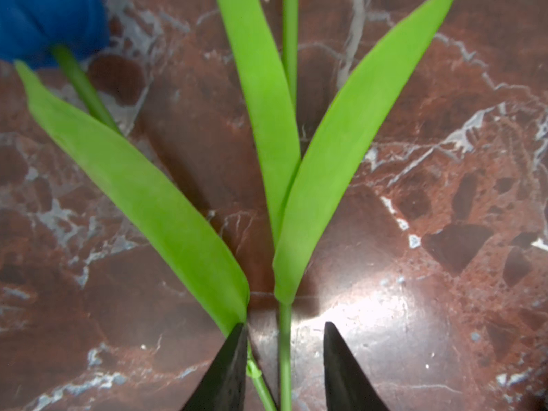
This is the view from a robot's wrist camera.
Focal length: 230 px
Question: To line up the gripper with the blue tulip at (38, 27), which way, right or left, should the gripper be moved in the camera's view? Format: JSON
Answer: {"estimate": "left"}

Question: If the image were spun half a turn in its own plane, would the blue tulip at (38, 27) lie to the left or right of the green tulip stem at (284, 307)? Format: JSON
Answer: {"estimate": "right"}

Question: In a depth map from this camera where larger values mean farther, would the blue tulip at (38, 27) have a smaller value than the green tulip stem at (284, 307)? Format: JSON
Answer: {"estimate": "yes"}

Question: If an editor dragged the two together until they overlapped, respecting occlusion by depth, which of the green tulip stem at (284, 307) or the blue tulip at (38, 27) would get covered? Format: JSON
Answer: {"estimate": "the green tulip stem"}

